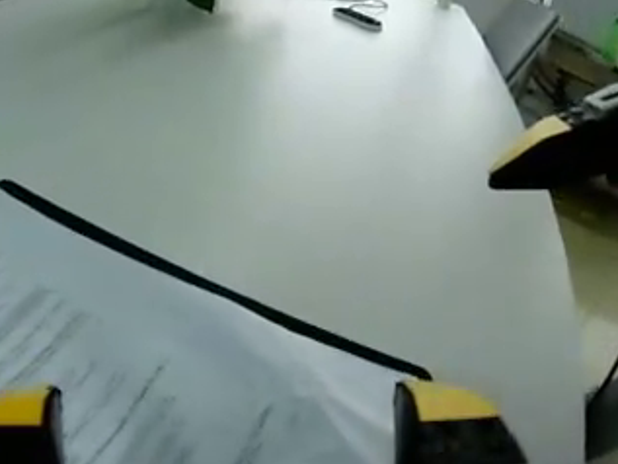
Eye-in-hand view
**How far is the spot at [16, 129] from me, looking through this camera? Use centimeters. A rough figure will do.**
29 centimetres.

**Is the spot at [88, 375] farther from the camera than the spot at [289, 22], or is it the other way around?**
The spot at [289, 22].

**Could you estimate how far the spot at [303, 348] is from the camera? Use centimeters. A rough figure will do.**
19 centimetres.

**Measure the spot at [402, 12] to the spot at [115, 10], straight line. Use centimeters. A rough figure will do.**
73 centimetres.

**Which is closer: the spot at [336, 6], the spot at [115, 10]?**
The spot at [115, 10].

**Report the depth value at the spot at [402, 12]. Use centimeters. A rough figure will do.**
98 centimetres.

